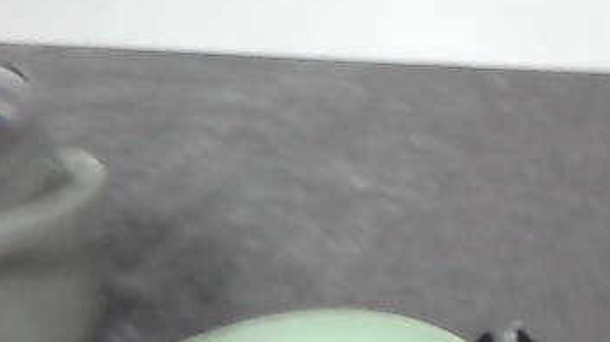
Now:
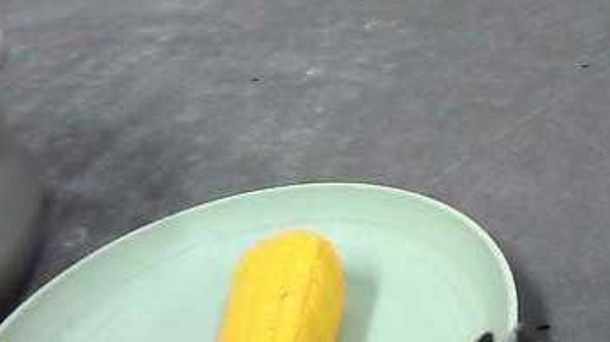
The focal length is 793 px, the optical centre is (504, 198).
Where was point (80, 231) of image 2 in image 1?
[130, 329]
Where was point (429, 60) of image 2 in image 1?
[469, 184]
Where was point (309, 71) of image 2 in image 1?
[357, 183]
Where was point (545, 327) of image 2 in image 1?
out of view
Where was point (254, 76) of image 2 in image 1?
[305, 182]
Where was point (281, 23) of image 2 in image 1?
[333, 129]
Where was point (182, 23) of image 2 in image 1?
[241, 118]
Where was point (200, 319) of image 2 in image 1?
out of view
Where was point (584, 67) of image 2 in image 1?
out of view
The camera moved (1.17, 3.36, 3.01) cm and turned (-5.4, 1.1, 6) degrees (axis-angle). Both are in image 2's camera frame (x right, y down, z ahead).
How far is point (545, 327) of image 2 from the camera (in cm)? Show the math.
Match in image 1: out of view, so can't triangulate
Depth ≈ 31.6 cm
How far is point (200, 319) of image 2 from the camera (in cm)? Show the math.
Match in image 1: out of view, so can't triangulate
Depth ≈ 33.4 cm
